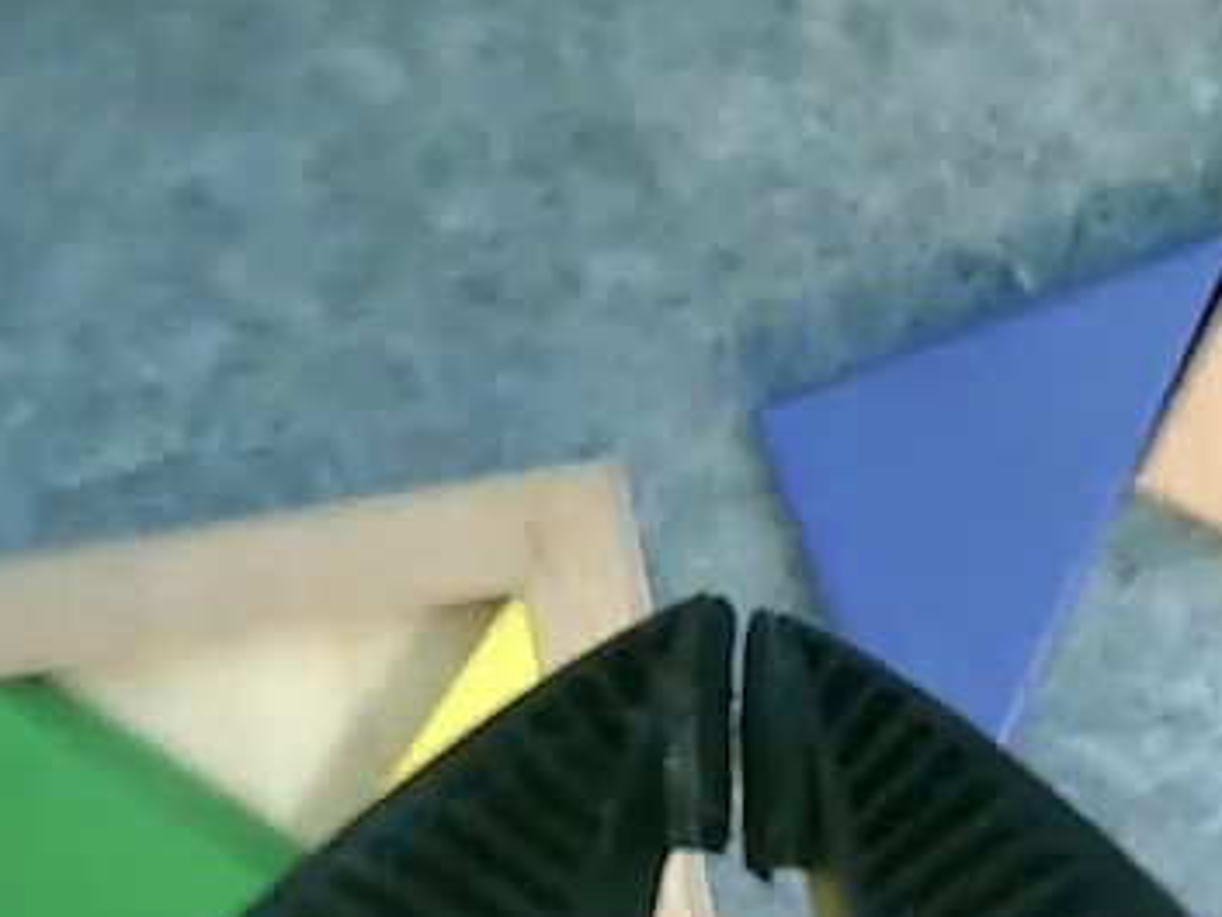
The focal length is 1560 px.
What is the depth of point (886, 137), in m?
0.152
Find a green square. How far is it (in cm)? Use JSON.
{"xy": [57, 866], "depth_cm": 15.1}
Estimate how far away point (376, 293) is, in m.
0.155
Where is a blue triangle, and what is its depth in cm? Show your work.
Location: (952, 477)
Opposite edges: (861, 369), (1124, 495)
Span in pixels = sqrt((1124 - 861)**2 + (495 - 369)**2) = 292 px
Physical span ~ 2.7 cm
Depth = focal length * physical span / span in pixels = 1560 * 2.7 / 292 = 14.4 cm
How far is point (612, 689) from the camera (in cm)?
11.0
